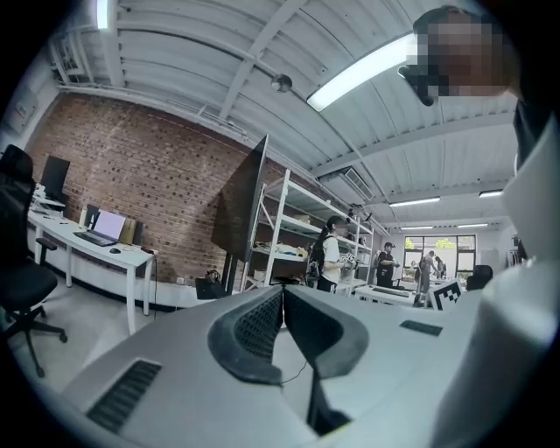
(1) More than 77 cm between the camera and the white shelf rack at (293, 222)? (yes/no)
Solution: yes
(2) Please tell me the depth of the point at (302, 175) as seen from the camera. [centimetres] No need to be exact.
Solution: Close to 251 cm.
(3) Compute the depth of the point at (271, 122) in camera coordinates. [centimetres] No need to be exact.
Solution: Roughly 177 cm from the viewpoint.
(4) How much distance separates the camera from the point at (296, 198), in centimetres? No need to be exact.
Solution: About 194 cm from the camera.
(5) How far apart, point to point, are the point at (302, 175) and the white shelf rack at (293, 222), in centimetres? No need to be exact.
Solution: It's about 140 cm.
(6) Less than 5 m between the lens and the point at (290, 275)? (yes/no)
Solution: yes
